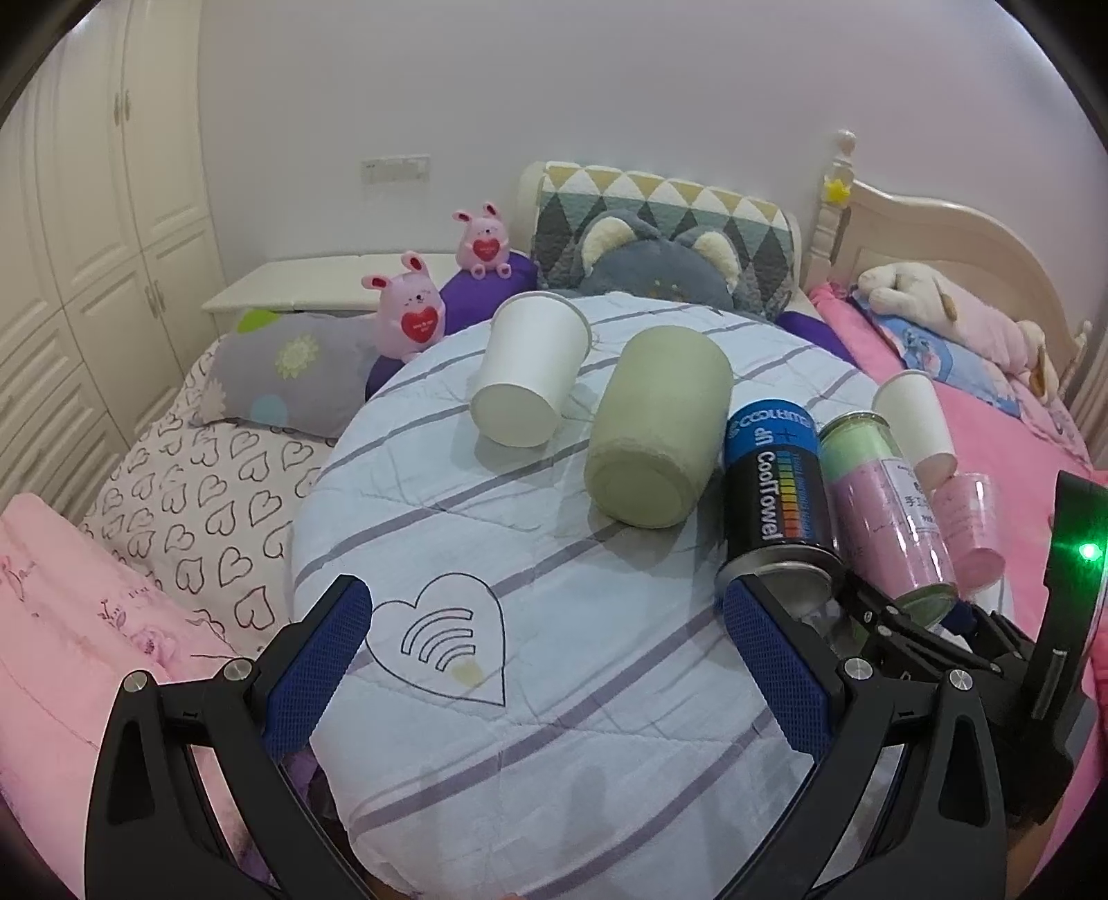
Please say whether the green cup at [658, 437] appears left or right of the heart drawing in the photo.
A. right B. left
Answer:
A
To get to the heart drawing, does the green cup at [658, 437] need to travel up or down in the frame?
A. down B. up
Answer:
A
is the white paper cup at [527, 381] too wide for a gripper opening of 4 cm?
A. Yes B. No
Answer:
A
the move from the white paper cup at [527, 381] to the heart drawing at [443, 638] in camera left/right, up/down, forward/back?
A. left: 3.4 cm / up: 11.9 cm / back: 6.1 cm B. right: 3.4 cm / down: 11.9 cm / back: 6.1 cm C. right: 3.4 cm / up: 11.9 cm / back: 6.1 cm D. left: 3.4 cm / down: 11.9 cm / back: 6.1 cm
Answer:
D
